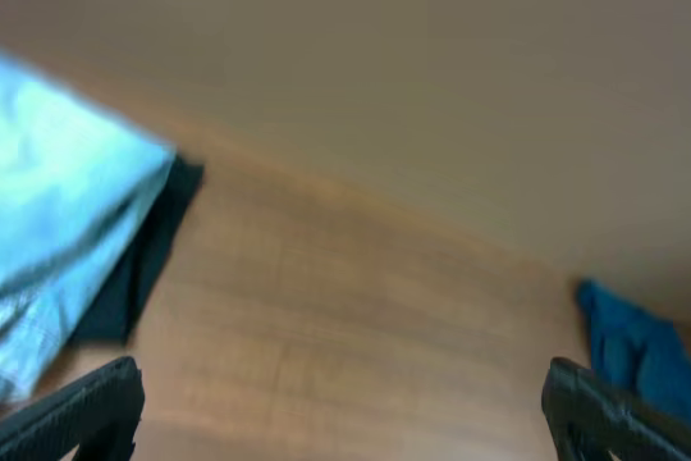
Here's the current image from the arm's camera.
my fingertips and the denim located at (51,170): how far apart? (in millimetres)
roughly 393 mm
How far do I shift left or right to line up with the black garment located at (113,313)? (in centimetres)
Something like 20.7 cm left.
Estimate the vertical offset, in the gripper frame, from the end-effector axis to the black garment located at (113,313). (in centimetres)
Shift 15.4 cm down.
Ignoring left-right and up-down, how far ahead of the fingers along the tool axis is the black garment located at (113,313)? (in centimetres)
Still 22.6 cm.
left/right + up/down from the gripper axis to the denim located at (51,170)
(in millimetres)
It's 266 mm left and 42 mm down.
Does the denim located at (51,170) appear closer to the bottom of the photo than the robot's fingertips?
No.
